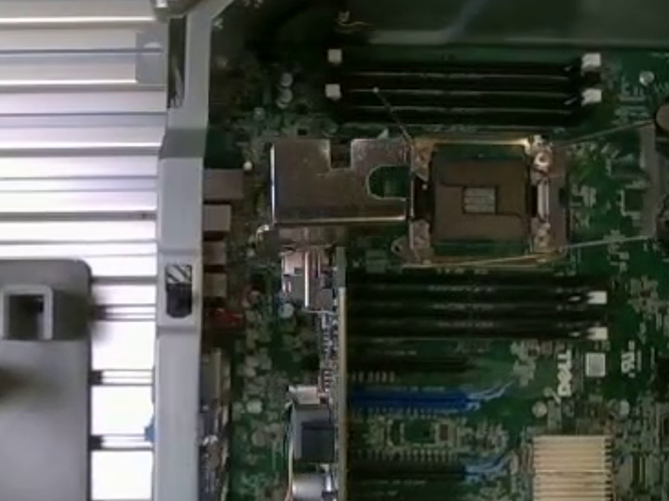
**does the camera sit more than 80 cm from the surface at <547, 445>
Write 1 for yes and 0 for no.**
0

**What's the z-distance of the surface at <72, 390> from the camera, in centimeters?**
~41.0 cm

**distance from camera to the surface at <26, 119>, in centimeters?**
~43.7 cm

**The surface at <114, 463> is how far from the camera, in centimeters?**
~41.1 cm

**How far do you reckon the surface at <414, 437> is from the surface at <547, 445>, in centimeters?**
~7.5 cm

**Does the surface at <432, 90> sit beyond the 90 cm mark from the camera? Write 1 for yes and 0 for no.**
0

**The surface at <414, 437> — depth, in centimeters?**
~41.2 cm

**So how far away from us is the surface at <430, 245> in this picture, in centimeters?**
~42.5 cm

